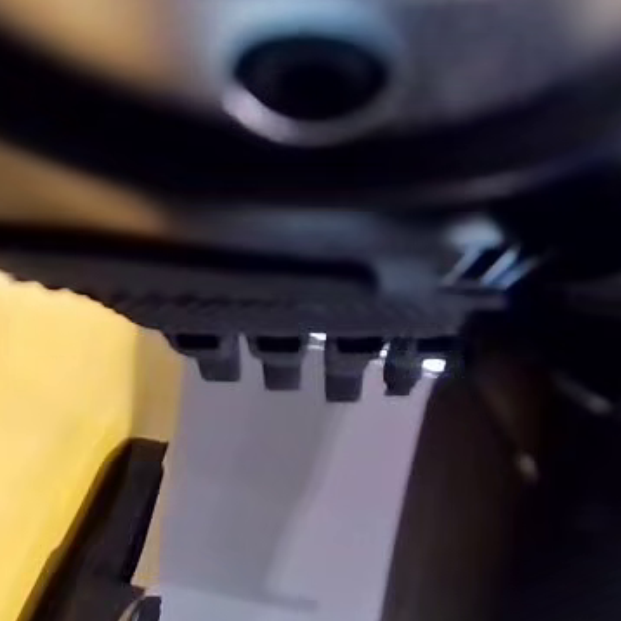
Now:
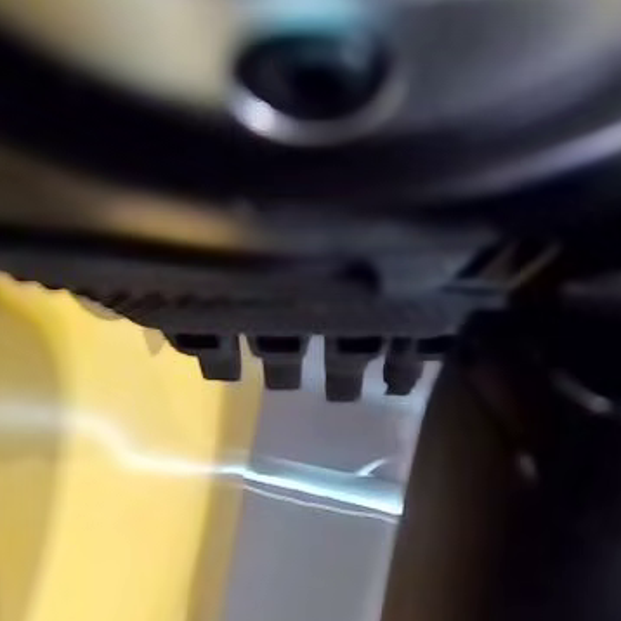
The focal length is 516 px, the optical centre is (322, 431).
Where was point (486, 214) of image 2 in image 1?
on the gripper
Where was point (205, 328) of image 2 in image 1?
on the gripper
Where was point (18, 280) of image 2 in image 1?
on the gripper
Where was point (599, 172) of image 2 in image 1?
on the gripper
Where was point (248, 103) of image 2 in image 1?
moved
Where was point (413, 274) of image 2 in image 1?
on the gripper
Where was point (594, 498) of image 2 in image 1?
on the gripper
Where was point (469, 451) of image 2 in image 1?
on the gripper
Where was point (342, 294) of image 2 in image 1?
on the gripper
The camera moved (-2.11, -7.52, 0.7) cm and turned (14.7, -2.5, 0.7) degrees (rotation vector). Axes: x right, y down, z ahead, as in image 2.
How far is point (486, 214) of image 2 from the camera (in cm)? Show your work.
Same point in image 1: it moves with the camera, so can't triangulate
Depth by eye ≈ 4.8 cm
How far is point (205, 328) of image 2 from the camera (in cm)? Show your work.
Same point in image 1: it moves with the camera, so can't triangulate
Depth by eye ≈ 8.1 cm
